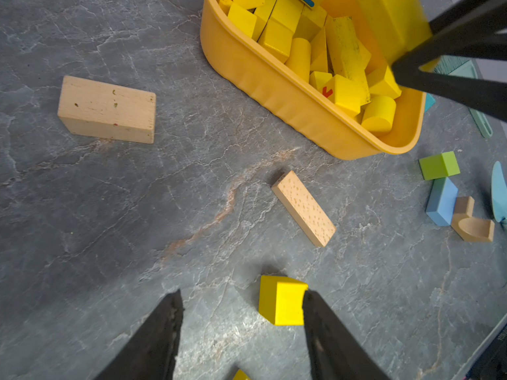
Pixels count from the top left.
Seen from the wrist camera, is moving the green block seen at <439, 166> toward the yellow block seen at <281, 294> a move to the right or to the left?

left

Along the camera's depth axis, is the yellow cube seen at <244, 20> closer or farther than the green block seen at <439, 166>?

closer

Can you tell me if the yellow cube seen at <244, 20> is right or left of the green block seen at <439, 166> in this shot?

left

